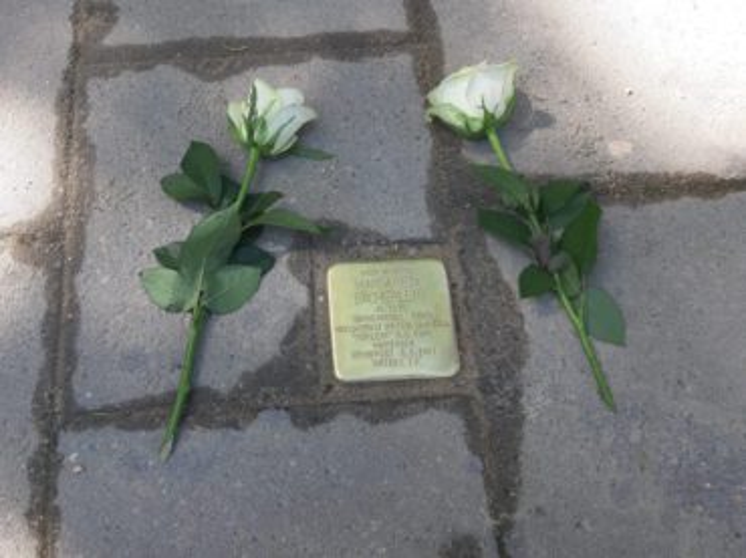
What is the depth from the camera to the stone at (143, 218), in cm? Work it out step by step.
Edges: (85, 230), (431, 230)
Physical span across the view ≈ 30.4 cm
Span in the image = 431 − 85 = 346 px
Focal length ≈ 580 px
Distance from the camera = focal length × physical span / span in the image = 580 × 30.4 / 346 = 51.0 cm
